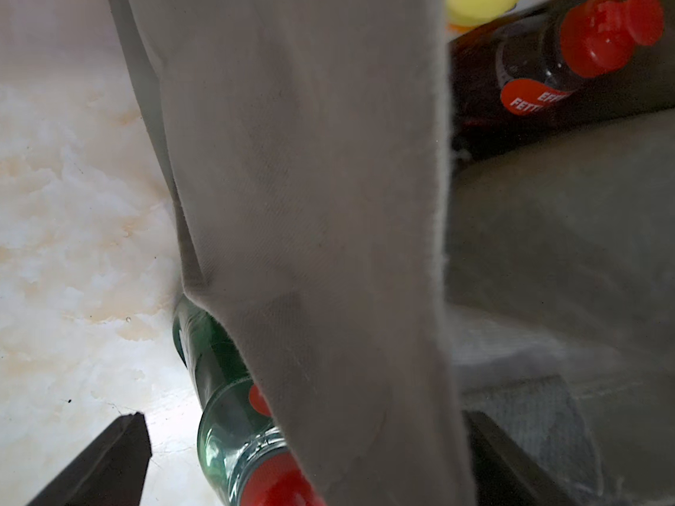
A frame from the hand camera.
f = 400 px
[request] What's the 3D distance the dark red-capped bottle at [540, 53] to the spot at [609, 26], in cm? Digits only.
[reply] 2.7
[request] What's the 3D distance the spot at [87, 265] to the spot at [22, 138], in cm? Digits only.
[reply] 8.9
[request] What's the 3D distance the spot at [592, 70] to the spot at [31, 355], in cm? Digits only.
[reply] 35.7
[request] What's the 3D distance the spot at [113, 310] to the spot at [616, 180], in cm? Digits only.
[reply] 29.9
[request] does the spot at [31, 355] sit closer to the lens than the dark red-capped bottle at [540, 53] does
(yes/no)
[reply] No
